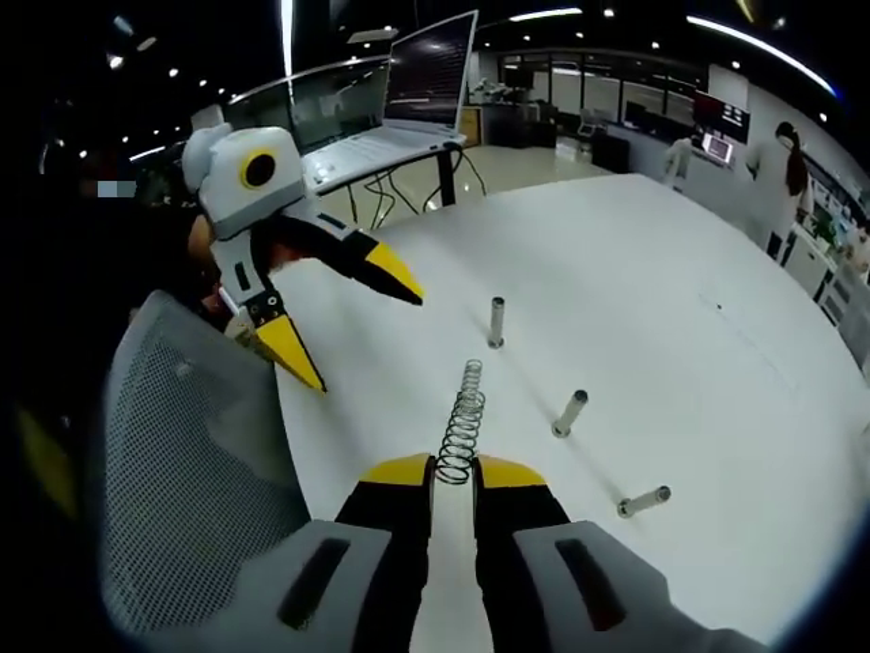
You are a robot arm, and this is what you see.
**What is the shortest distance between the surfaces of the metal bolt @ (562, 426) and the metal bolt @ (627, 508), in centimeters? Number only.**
7.7

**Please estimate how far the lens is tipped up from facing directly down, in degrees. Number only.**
44

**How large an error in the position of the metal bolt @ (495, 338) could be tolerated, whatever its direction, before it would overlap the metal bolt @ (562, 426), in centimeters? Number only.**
9.8

